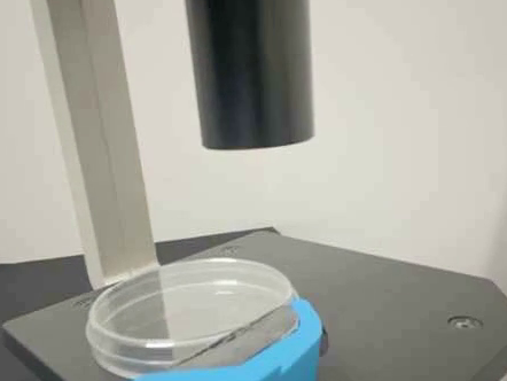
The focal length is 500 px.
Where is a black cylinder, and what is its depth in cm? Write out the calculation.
Pixel: (249, 25)
Edge pixels: (194, 65), (310, 60)
Apparent size = √((310 - 194)² + (65 - 60)²) = 116 px
Actual size ≈ 4.1 cm
Distance from the camera = focal length × actual size / apparent size = 500 × 4.1 / 116 = 17.7 cm
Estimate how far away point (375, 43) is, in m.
0.369
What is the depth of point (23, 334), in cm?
21.3
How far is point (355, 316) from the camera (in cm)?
19.4
